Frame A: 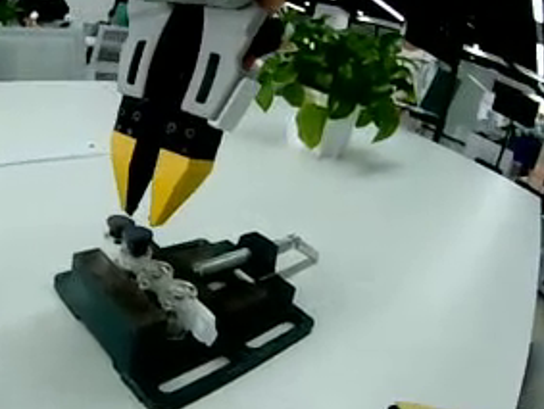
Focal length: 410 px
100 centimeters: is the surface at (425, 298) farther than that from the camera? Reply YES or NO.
NO
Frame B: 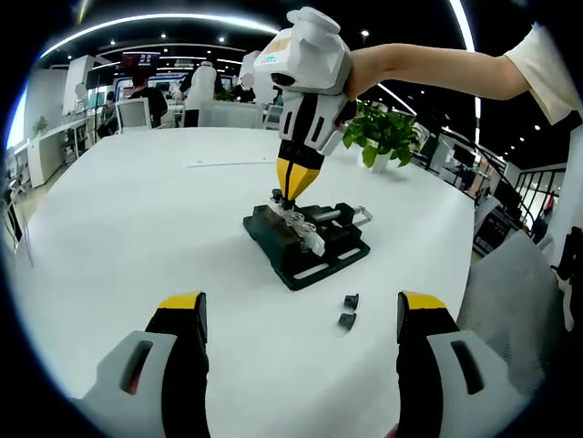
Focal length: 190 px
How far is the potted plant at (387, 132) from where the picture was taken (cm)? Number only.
68.8
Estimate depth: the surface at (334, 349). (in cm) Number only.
14.6
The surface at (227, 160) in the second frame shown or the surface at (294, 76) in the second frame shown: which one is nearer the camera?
surface at (294, 76) in the second frame shown
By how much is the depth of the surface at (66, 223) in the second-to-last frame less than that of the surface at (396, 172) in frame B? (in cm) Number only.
63.7
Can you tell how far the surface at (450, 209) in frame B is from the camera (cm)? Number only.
68.2
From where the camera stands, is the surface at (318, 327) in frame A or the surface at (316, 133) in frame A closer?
surface at (318, 327) in frame A
